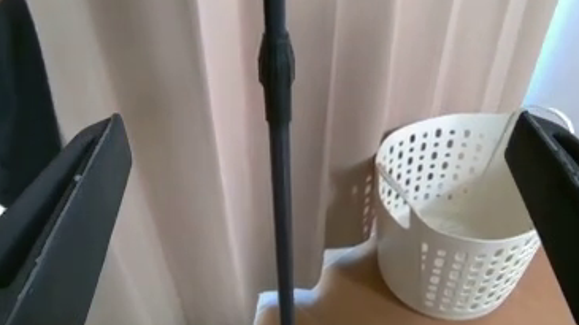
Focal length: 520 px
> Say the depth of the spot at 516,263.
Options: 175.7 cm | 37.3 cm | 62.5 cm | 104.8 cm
104.8 cm
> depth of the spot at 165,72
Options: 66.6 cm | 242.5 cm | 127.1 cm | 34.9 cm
66.6 cm
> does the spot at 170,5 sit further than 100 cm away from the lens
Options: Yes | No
No
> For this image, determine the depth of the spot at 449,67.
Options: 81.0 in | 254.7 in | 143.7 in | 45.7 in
45.7 in
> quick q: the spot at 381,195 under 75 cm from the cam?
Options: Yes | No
No
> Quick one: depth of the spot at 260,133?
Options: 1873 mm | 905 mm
905 mm
